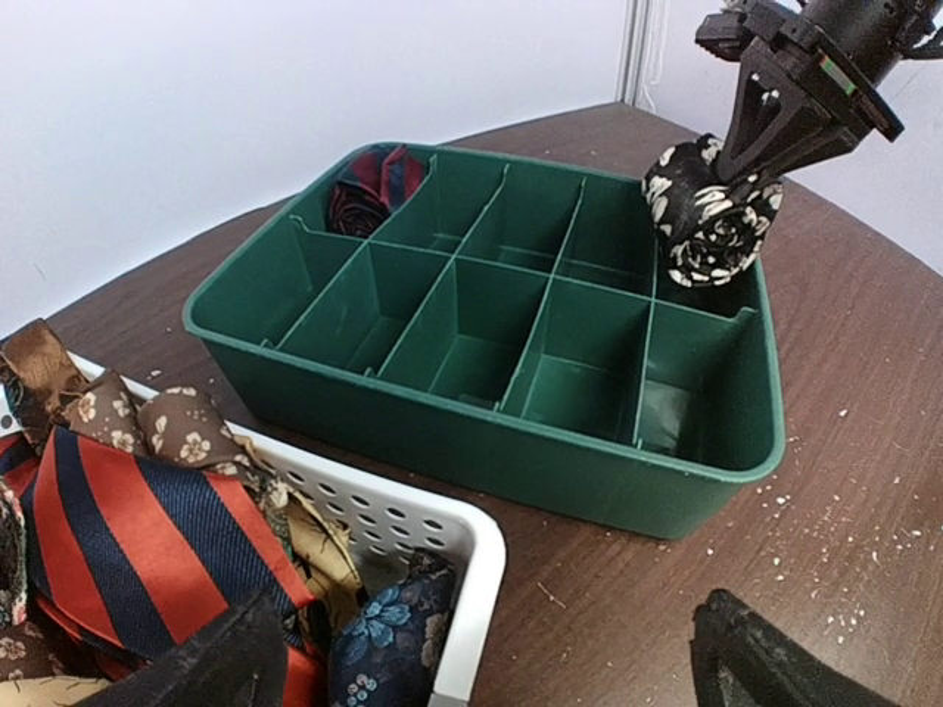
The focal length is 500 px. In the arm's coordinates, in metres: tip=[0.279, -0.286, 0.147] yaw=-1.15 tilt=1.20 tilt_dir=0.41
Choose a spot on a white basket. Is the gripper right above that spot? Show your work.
White basket: pixel (391, 516)
Spot straight below the gripper: (485, 666)
Offset right in the image ≈ -0.037 m
Offset up in the image ≈ 0.058 m
Image right, in the arm's axes = (cos(yaw), sin(yaw)) = (cos(-1.15), sin(-1.15)) = (0.408, -0.913)
Image up, in the arm's axes = (-sin(yaw), cos(yaw)) = (0.913, 0.408)
Move = offset right × image right + offset up × image up = -0.037 × (0.408, -0.913) + 0.058 × (0.913, 0.408) = (0.038, 0.057) m
Target = tip + move = (0.279, -0.286) + (0.038, 0.057) = (0.317, -0.229) m
Distance to move = √(0.038² + 0.057²) = 0.069 m
Lined up (within 0.02 m)? 0.069 ≥ 0.02, so no
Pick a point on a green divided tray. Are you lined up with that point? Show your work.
Green divided tray: pixel (503, 345)
Spot straight below the gripper: (485, 666)
Offset right in the image ≈ 0.011 m
Offset up in the image ≈ 0.215 m
Image right, in the arm's axes = (cos(yaw), sin(yaw)) = (cos(-1.15), sin(-1.15)) = (0.408, -0.913)
Image up, in the arm's axes = (-sin(yaw), cos(yaw)) = (0.913, 0.408)
Move = offset right × image right + offset up × image up = 0.011 × (0.408, -0.913) + 0.215 × (0.913, 0.408) = (0.201, 0.078) m
Target = tip + move = (0.279, -0.286) + (0.201, 0.078) = (0.480, -0.208) m
Distance to move = √(0.201² + 0.078²) = 0.216 m
Lined up (within 0.02 m)? 0.216 ≥ 0.02, so no
